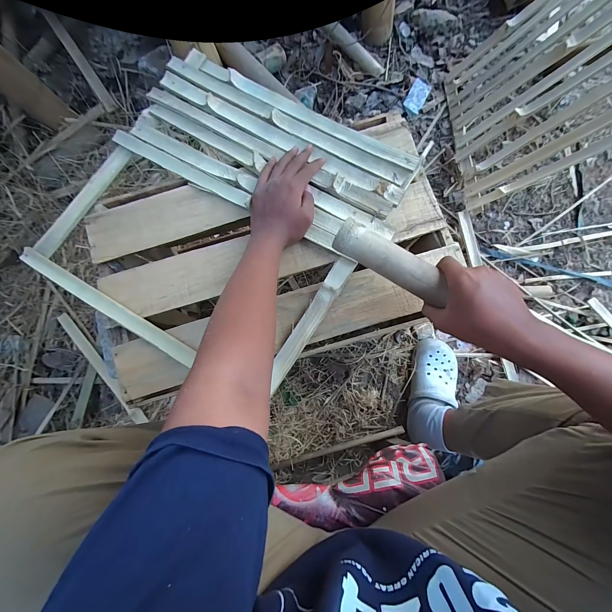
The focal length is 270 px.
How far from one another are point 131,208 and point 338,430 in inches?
27.08

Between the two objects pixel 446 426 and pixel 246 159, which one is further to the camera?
pixel 446 426

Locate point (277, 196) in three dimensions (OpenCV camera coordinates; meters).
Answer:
(-0.044, -0.168, 0.410)

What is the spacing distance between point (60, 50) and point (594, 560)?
1761mm

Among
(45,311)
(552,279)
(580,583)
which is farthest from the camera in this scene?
(45,311)

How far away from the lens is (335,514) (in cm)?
45.7

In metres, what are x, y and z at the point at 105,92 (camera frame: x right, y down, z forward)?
(-0.639, -0.680, 0.855)

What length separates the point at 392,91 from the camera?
84.7cm

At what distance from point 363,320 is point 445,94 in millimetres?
862

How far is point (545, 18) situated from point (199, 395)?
1.108 meters

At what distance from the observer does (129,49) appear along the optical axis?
0.929 metres

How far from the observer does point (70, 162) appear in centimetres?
85.0

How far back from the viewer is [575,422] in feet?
1.100

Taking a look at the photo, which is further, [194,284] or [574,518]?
[194,284]

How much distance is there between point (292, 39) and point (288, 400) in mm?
1140

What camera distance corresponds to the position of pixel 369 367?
0.730 m

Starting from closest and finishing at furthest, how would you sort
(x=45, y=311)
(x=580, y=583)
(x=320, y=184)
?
(x=580, y=583) → (x=320, y=184) → (x=45, y=311)

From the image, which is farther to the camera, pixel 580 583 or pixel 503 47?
pixel 503 47

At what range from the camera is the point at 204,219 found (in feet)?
1.531

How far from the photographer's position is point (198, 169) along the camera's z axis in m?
0.465

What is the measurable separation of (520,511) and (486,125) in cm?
88.0

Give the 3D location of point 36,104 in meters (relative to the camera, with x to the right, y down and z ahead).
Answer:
(-0.786, -0.588, 0.781)

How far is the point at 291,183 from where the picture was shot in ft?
1.338
